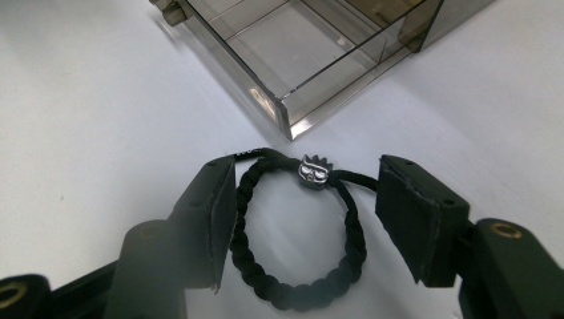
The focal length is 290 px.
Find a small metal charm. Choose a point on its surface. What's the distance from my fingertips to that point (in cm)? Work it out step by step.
Where the fingertips would meet: at (304, 176), depth ≈ 11.2 cm
Small metal charm: at (314, 169), depth ≈ 13.2 cm
Forward = object depth - fingertip depth = 13.2 - 11.2 = 2.0 cm
Right of the fingertips ≈ 0.6 cm
Down from the fingertips ≈ -0.2 cm
Distance = √(forward² + right² + down²) = √(2.0² + 0.6² + (-0.2)²) = 2.1 cm
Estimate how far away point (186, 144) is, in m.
0.148
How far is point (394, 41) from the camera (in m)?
0.148
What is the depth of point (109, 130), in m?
0.156
